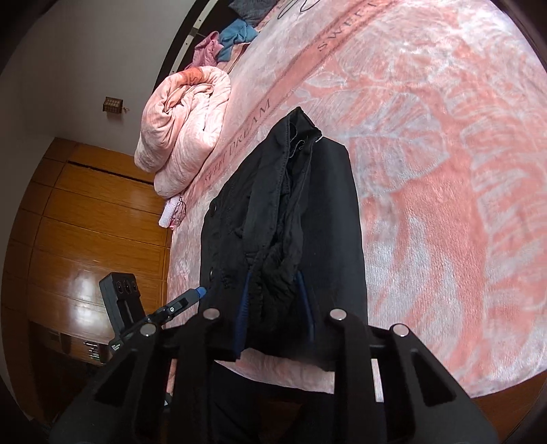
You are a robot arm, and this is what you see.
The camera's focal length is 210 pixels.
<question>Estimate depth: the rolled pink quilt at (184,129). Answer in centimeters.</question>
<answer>It's roughly 76 centimeters from the lens.</answer>
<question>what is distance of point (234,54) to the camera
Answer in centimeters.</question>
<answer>Somewhere near 103 centimeters.</answer>
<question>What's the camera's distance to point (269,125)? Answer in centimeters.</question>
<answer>The camera is 40 centimeters from point (269,125).</answer>
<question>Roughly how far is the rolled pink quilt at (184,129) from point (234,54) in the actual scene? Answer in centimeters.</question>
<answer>Roughly 77 centimeters in a straight line.</answer>
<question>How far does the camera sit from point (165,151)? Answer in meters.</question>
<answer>About 0.81 meters.</answer>
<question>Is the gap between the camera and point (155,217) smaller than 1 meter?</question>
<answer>Nope.</answer>
